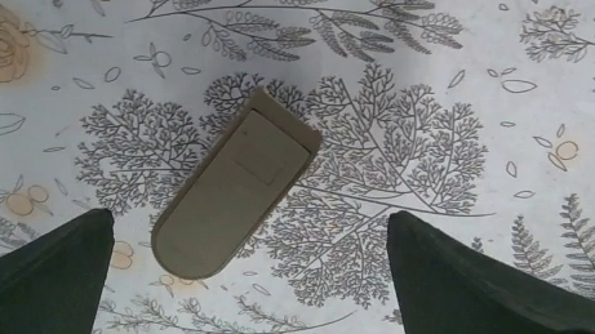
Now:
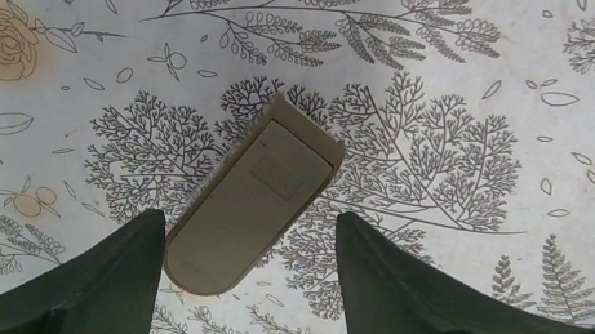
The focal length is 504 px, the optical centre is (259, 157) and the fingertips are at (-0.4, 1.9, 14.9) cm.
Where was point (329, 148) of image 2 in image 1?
[306, 135]
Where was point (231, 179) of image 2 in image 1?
[215, 168]
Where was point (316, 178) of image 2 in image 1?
[295, 163]
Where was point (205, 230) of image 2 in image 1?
[191, 217]
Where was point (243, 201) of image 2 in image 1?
[225, 187]
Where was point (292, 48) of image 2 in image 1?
[270, 44]
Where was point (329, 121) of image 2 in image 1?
[307, 113]
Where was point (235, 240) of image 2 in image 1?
[219, 225]
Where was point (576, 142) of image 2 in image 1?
[536, 126]
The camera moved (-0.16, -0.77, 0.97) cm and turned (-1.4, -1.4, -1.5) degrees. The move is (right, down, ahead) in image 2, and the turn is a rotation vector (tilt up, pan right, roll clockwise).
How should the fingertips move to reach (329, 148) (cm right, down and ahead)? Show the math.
Same point in image 1: (306, 135)
Lens distortion: small
With the camera's turn undone = (306, 135) rotated by (1.4, 1.4, 1.5) degrees = (319, 124)
Shift in y = 124 - 148 = -24 px
Pixels from centre = 124 - 157 = -33 px
Depth = (focal length * move down - pixels from centre * move ahead) / shift = (504 * (-0.77) - (-33) * 0.97) / (-24) = (-388.08 - (-32.01)) / (-24) = -356.07 / (-24) = 14.8 cm
Right of the camera = (x - centre x) * depth / focal length = (329 - 259) * 14.8 / 504 = 2.1 cm
Down from the camera = (y - centre y) * depth / focal length = (148 - 157) * 14.8 / 504 = -0.3 cm
From the fingertips = (right, down, depth) - fingertips = (2.1, -0.3, 14.8) - (-0.4, 1.9, 14.9) = (2.5, -2.2, -0.1) cm
If I closed now, would that point be between the fingertips? no
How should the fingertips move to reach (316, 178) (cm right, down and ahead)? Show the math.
Same point in image 1: (295, 163)
Lens distortion: small
With the camera's turn undone = (295, 163) rotated by (1.4, 1.4, 1.5) degrees = (307, 152)
Shift in y = 152 - 178 = -26 px
Pixels from centre = 152 - 157 = -5 px
Depth = (focal length * move down - pixels from centre * move ahead) / shift = (504 * (-0.77) - (-5) * 0.97) / (-26) = (-388.08 - (-4.85)) / (-26) = -383.23 / (-26) = 14.7 cm
Right of the camera = (x - centre x) * depth / focal length = (316 - 259) * 14.7 / 504 = 1.7 cm
Down from the camera = (y - centre y) * depth / focal length = (178 - 157) * 14.7 / 504 = 0.6 cm
From the fingertips = (right, down, depth) - fingertips = (1.7, 0.6, 14.7) - (-0.4, 1.9, 14.9) = (2.1, -1.3, -0.2) cm
If I closed now, would that point be between the fingertips? maybe
